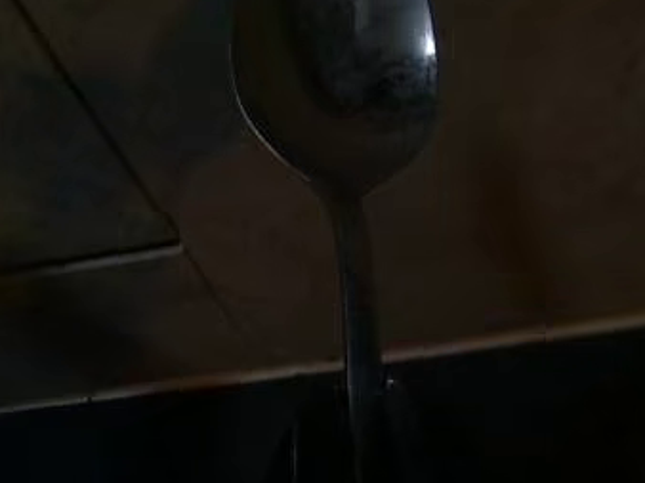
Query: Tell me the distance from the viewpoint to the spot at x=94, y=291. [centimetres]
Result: 51.5 centimetres
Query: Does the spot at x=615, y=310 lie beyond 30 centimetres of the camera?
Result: yes
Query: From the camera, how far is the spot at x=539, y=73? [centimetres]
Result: 36.6 centimetres
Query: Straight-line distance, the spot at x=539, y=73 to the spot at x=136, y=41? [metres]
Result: 0.181 metres
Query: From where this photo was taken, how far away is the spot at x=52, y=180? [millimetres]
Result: 399 millimetres
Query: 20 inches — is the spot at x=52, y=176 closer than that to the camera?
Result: yes
